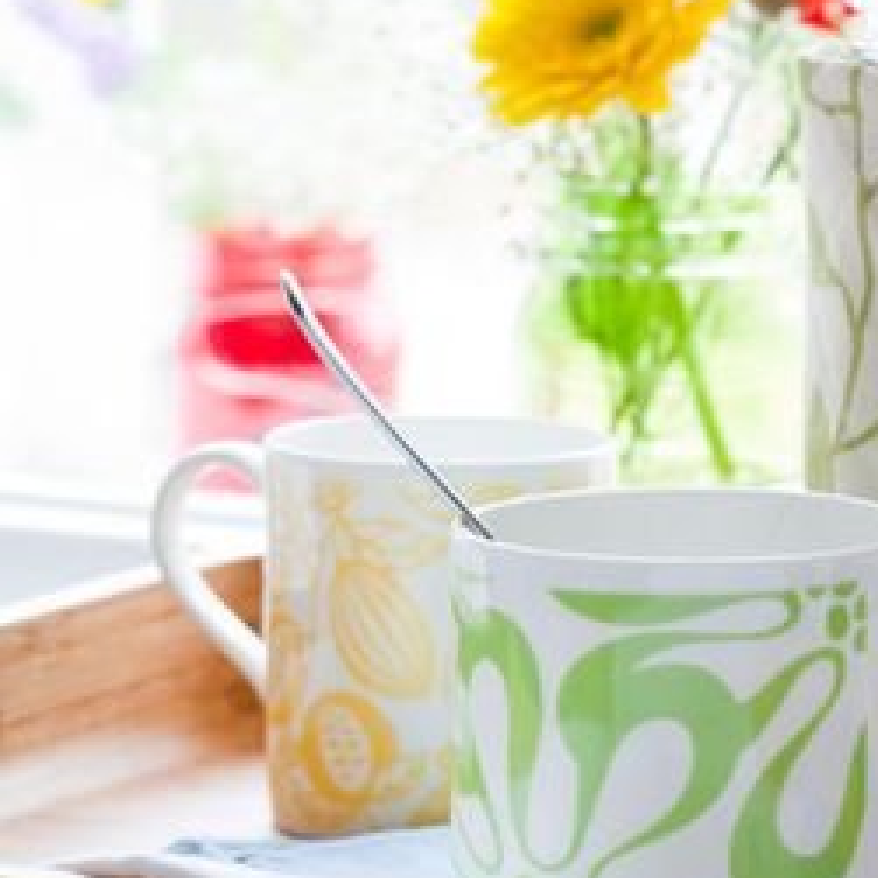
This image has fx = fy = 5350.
The white mug with green pattern located at (718, 708) sits 0.996 m from the camera.
Given the silver teaspoon and the glass jar vase located at (669, 330), the farther one from the lens is the glass jar vase.
The camera is separated from the white mug with yellow pattern located at (358, 599) by 1.124 m.
From where the picture was taken, the spot at pixel (134, 820) is about 1.168 m away.
Comparing how far the spot at pixel (746, 57) and the spot at pixel (729, 781) are from the camera, the farther is the spot at pixel (746, 57).
Along the camera's viewing axis, the spot at pixel (722, 383) is 1.300 m out.
The real-world distance between the white mug with green pattern located at (718, 708) and the glass jar vase located at (669, 330) is approximately 0.309 m.
